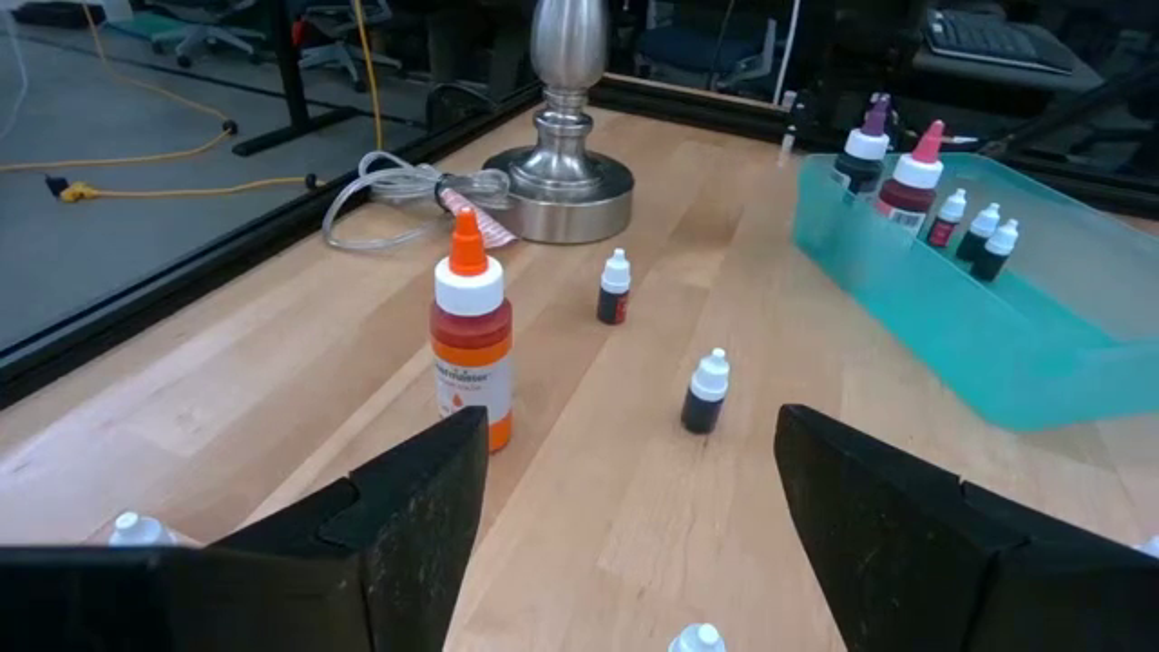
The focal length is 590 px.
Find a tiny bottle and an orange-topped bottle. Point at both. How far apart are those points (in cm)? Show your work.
Tiny bottle: at (618, 268), depth: about 35.9 cm
Orange-topped bottle: at (468, 308), depth: about 23.3 cm
Difference in the image plane: about 7.3 cm
Depth difference = 35.9 - 23.3 = 12.6 cm
Total distance = sqrt(difference in the image plane^2 + depth difference^2) = sqrt(7.3^2 + 12.6^2) = 14.6 cm
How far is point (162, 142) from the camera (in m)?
2.768
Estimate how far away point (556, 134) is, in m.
0.448
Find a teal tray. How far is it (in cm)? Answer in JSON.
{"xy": [1036, 341], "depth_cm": 29.2}
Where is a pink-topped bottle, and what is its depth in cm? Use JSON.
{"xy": [908, 192], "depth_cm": 38.9}
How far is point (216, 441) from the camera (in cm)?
27.7
